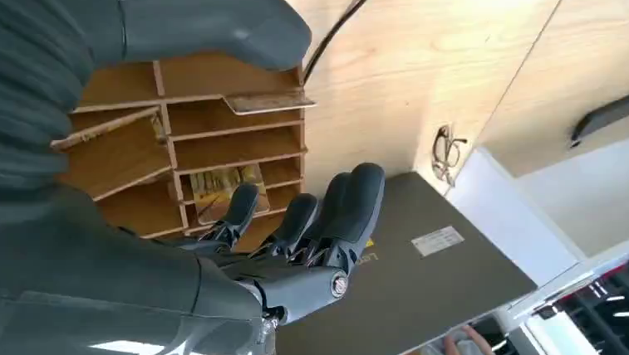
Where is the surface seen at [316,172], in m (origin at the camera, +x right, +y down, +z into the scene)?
(0.002, -0.006, 0.498)

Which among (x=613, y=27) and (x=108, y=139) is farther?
(x=613, y=27)

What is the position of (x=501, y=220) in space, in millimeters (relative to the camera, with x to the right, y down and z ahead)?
(312, 72, 599)

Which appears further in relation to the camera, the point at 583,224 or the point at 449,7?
the point at 583,224

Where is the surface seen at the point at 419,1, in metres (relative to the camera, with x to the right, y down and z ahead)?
(0.099, -0.168, 0.343)

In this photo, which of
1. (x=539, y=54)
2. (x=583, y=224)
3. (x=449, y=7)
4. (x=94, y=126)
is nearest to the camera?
(x=94, y=126)

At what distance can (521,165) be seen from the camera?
76.8 centimetres

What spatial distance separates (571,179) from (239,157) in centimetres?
81.7

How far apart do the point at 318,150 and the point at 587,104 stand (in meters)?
0.57

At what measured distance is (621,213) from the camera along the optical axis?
71.3cm

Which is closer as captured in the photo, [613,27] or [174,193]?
[174,193]

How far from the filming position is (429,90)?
0.46 meters

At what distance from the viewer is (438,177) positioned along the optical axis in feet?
2.10

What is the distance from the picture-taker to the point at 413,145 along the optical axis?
1.781 feet

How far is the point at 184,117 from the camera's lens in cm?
25.5

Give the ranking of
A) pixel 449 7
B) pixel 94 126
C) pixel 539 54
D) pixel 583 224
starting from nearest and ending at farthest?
pixel 94 126 → pixel 449 7 → pixel 539 54 → pixel 583 224

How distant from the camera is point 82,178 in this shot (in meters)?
0.24

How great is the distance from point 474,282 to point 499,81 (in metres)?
0.29

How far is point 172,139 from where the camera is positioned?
0.24 m

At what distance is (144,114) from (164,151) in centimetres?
2.7

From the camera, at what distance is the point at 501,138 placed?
63.8 cm

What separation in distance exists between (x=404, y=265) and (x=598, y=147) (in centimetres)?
76.0

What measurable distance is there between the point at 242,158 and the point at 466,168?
0.50m
